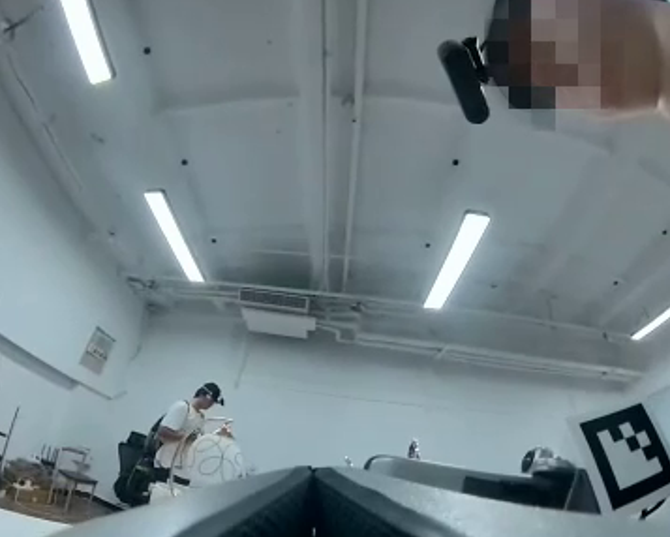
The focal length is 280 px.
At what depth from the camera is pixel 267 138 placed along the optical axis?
7.883ft

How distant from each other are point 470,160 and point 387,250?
1.339 metres

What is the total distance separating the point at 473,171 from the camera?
256.4 centimetres

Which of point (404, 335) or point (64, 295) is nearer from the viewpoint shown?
point (64, 295)

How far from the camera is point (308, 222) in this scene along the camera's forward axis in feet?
9.642

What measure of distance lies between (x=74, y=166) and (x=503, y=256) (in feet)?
15.575

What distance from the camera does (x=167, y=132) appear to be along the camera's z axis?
2.279 metres

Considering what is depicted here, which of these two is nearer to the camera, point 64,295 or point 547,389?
point 64,295

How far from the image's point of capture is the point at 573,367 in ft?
10.307

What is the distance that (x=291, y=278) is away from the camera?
12.435ft

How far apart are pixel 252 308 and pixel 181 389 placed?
1.550 meters

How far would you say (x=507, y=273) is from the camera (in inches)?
134.48

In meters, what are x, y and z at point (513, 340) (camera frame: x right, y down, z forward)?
(2.695, 0.975, 3.789)

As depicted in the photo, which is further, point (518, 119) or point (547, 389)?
point (547, 389)

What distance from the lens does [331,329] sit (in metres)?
3.435

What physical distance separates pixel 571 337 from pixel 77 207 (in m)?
7.074

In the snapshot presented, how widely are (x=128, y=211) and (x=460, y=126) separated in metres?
3.502

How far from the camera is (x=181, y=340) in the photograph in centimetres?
370.8

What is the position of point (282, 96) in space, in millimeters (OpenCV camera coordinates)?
(-386, -1366, 2120)

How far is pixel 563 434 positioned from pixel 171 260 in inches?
237.91

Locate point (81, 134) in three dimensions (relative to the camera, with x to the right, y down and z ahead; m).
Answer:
(-2.371, -1.446, 2.106)
